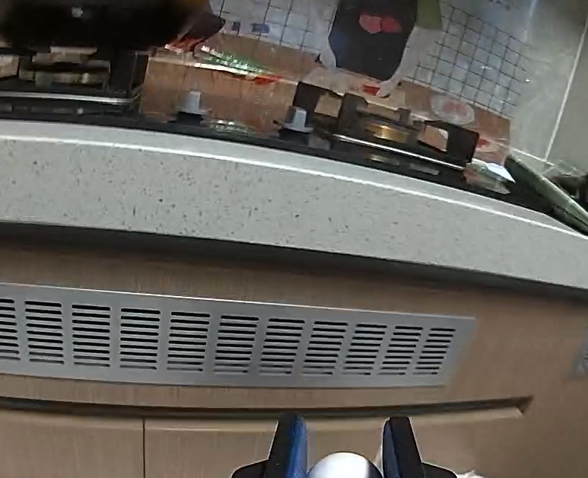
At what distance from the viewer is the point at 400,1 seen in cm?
82.1

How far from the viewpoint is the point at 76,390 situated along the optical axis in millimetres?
333

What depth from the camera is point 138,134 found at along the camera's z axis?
29.2 cm

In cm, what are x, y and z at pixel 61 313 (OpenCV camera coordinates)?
(-17.0, 4.9, 30.8)

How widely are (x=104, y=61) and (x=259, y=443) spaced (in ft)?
1.408

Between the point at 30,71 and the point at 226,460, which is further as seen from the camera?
the point at 30,71

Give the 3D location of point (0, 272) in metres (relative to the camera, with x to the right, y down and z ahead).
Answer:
(-0.209, 0.016, 0.285)

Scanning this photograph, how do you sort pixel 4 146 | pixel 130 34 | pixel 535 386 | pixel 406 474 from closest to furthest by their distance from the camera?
pixel 406 474
pixel 4 146
pixel 130 34
pixel 535 386

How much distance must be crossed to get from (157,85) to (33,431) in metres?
0.546

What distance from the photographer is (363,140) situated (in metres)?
0.560

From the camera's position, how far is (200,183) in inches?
10.97

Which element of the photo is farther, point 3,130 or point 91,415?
point 91,415

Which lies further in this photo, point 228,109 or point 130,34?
point 228,109

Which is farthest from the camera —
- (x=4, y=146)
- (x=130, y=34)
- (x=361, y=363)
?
(x=130, y=34)

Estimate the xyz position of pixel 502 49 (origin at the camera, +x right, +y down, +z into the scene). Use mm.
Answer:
(443, -433, 905)

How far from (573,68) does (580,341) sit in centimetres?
80.9

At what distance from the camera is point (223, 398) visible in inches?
14.62

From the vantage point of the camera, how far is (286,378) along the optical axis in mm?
380

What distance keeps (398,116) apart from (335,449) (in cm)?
43.0

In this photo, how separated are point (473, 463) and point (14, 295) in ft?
1.765

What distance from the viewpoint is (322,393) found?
0.398 meters

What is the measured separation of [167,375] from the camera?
1.145ft

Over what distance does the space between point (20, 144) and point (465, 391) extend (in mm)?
454
